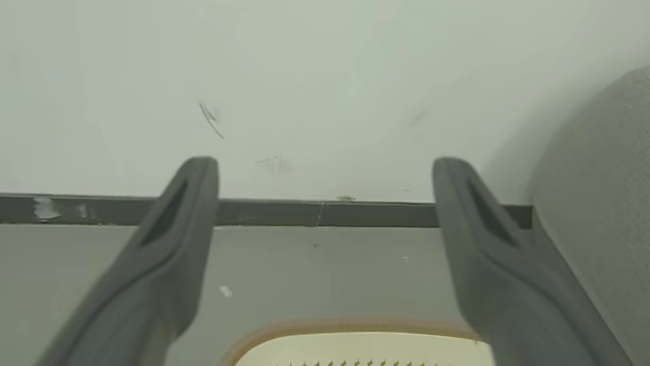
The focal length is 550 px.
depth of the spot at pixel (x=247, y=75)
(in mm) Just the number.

591

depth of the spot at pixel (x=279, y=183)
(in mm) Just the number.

709

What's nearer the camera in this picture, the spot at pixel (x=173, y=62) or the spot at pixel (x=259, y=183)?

spot at pixel (x=173, y=62)

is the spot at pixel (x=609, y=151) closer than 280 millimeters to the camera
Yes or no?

no

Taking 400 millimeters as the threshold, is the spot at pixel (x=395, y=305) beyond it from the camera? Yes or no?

yes

